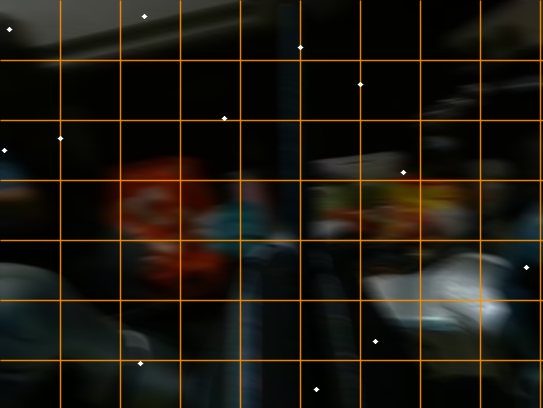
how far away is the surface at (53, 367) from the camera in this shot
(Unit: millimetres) From the viewpoint of this photo, the surface at (53, 367) is 285 mm away.
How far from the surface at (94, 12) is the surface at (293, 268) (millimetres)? The surface at (94, 12) lies at a distance from the surface at (293, 268) of about 996 mm.
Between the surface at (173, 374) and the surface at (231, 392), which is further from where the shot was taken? Of the surface at (231, 392) and the surface at (173, 374), the more distant from the viewpoint is the surface at (173, 374).
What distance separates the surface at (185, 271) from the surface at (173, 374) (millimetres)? In the real scene, the surface at (185, 271) and the surface at (173, 374) are separated by 776 mm, point to point.
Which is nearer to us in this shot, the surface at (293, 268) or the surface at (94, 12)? Checking the surface at (293, 268) against the surface at (94, 12), the one with less depth is the surface at (293, 268).
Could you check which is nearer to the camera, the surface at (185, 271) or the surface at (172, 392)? Of the surface at (185, 271) and the surface at (172, 392), the one in front from the camera's view is the surface at (172, 392).
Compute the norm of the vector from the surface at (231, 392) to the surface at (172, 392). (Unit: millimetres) Straight-line distance, the surface at (231, 392) to the surface at (172, 392): 281 mm.
